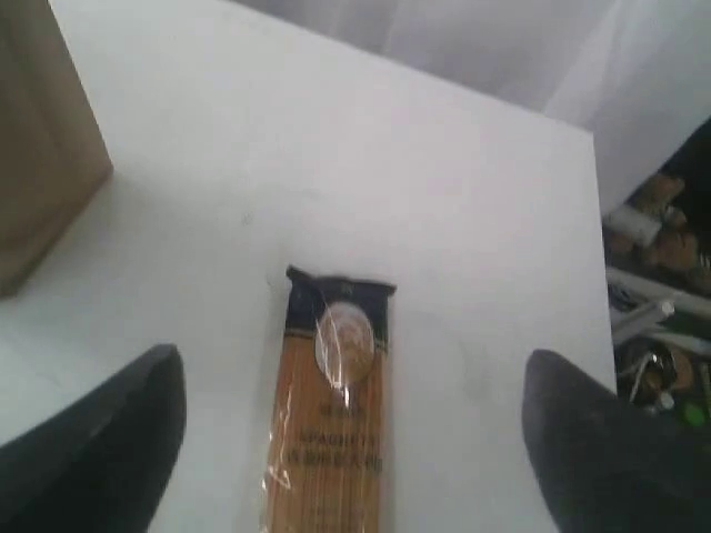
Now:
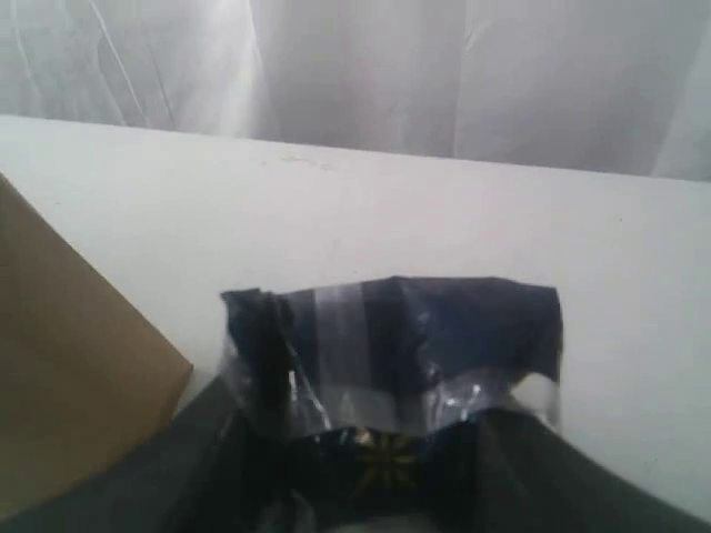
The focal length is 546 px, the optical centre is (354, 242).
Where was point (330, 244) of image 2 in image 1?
[260, 100]
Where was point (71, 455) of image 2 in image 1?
[16, 201]
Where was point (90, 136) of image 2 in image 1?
out of view
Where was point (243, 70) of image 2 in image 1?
out of view
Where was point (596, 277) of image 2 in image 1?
[478, 179]
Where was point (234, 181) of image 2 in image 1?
[172, 16]
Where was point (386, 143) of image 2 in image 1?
[323, 25]
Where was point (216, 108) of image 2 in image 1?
out of view
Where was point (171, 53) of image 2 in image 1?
out of view
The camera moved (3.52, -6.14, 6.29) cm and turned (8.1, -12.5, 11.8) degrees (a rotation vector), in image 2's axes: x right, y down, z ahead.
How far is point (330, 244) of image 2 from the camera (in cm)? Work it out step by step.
In image 1: (260, 100)
Lens distortion: small
With the camera's turn undone = (260, 100) rotated by (-8.1, 12.5, -11.8) degrees = (362, 191)
Shift in y = 191 - 244 = -53 px
Pixels from centre = 191 - 242 = -51 px
Depth = (focal length * move down - pixels from centre * move ahead) / shift = (546 * (-6.14) - (-51) * 6.29) / (-53) = (-3352.44 - (-320.79)) / (-53) = -3031.65 / (-53) = 57.2 cm
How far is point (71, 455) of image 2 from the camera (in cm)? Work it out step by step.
In image 1: (16, 201)
Lens distortion: small
With the camera's turn undone = (16, 201) rotated by (-8.1, 12.5, -11.8) degrees = (167, 330)
Shift in y = 330 - 455 = -125 px
Pixels from centre = 330 - 242 = 88 px
Depth = (focal length * move down - pixels from centre * move ahead) / shift = (546 * (-6.14) - 88 * 6.29) / (-125) = (-3352.44 - 553.52) / (-125) = -3905.96 / (-125) = 31.2 cm
